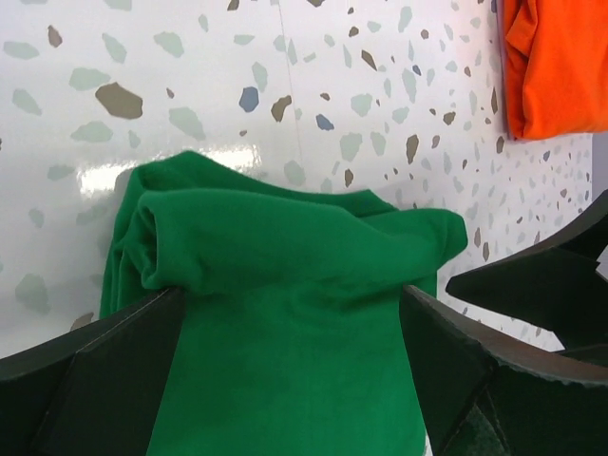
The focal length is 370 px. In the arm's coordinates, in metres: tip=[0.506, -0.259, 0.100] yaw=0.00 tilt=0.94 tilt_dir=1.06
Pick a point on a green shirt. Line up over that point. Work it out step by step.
Green shirt: pixel (290, 366)
Going straight down, the gripper lands at: (260, 281)
Gap right in the picture ≈ 0.035 m
Gap up in the picture ≈ -0.060 m
Picture right, in the arm's axes = (cos(yaw), sin(yaw)) = (cos(0.00), sin(0.00)) = (1.000, 0.000)
Picture up, in the arm's axes = (-sin(yaw), cos(yaw)) = (0.000, 1.000)
Move = gap right × picture right + gap up × picture up = 0.035 × (1.000, 0.000) + (-0.060) × (0.000, 1.000) = (0.035, -0.060) m
Goal = tip + move = (0.506, -0.259) + (0.035, -0.060) = (0.541, -0.319) m
Length of the move = √(0.035² + (-0.060)²) = 0.069 m
Lined up before moving (within 0.02 m)? 0.069 ≥ 0.02, so no
